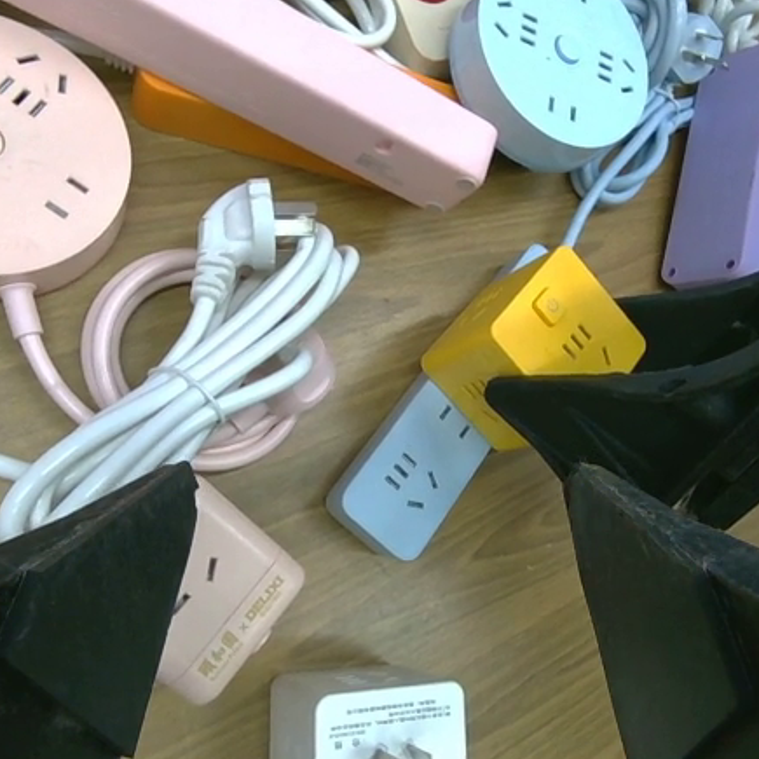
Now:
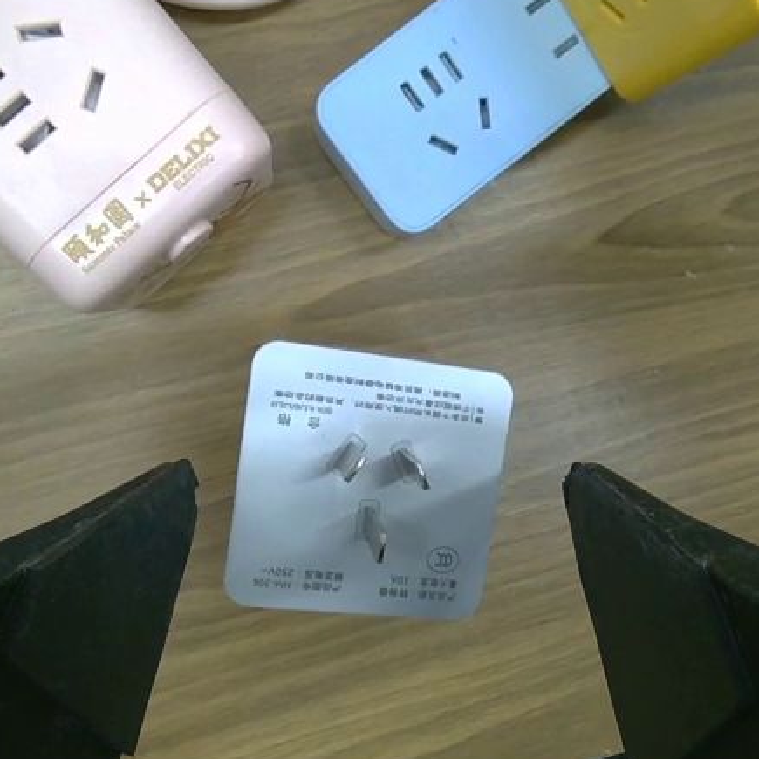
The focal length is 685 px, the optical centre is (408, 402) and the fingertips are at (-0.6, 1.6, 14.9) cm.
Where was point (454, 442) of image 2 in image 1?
[437, 732]
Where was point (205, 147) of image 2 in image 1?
[276, 588]
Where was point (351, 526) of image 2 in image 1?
out of view
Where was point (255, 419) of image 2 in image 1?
[322, 749]
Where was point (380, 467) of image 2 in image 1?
out of view
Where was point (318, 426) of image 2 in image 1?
[358, 744]
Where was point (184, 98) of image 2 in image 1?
[262, 562]
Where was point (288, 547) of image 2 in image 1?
out of view
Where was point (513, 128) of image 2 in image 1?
[449, 484]
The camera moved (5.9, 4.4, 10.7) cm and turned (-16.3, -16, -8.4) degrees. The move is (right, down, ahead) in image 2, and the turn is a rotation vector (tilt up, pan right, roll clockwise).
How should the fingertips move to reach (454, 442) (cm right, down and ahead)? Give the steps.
Match in image 1: (437, 732)
Lens distortion: small
Corrected for the turn = (437, 732) rotated by (16.3, 16, 8.4) degrees = (591, 538)
Parallax in x = 591 − 454 = 137 px
Pixels from centre = 591 − 408 = 183 px
Depth = (focal length × move right − pixels from centre × move ahead) ÷ parallax = (685 × 5.9 − 183 × 10.7) ÷ 137 = (4041.5 − 1958.1) ÷ 137 = 2083.4 ÷ 137 = 15.2 cm
Right of the camera = (x − centre x) × depth ÷ focal length = (454 − 408) × 15.2 ÷ 685 = 1.0 cm
Down from the camera = (y − centre y) × depth ÷ focal length = (442 − 402) × 15.2 ÷ 685 = 0.9 cm
Offset = (right, down, depth) − fingertips = (1.0, 0.9, 15.2) − (-0.6, 1.6, 14.9) = (1.6, -0.7, 0.3) cm
Between the fingers? maybe
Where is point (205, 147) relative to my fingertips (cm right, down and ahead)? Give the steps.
Match in image 1: (276, 588)
Lens distortion: small
Corrected for the turn = (276, 588) rotated by (16.3, 16, 8.4) degrees = (460, 381)
Parallax in x = 460 − 205 = 255 px
Pixels from centre = 460 − 408 = 52 px
Depth = (focal length × move right − pixels from centre × move ahead) ÷ parallax = (685 × 5.9 − 52 × 10.7) ÷ 255 = (4041.5 − 556.4) ÷ 255 = 3485.1 ÷ 255 = 13.7 cm
Right of the camera = (x − centre x) × depth ÷ focal length = (205 − 408) × 13.7 ÷ 685 = -4.1 cm
Down from the camera = (y − centre y) × depth ÷ focal length = (147 − 402) × 13.7 ÷ 685 = -5.1 cm
Offset = (right, down, depth) − fingertips = (-4.1, -5.1, 13.7) − (-0.6, 1.6, 14.9) = (-3.5, -6.7, -1.2) cm
Between the fingers? no
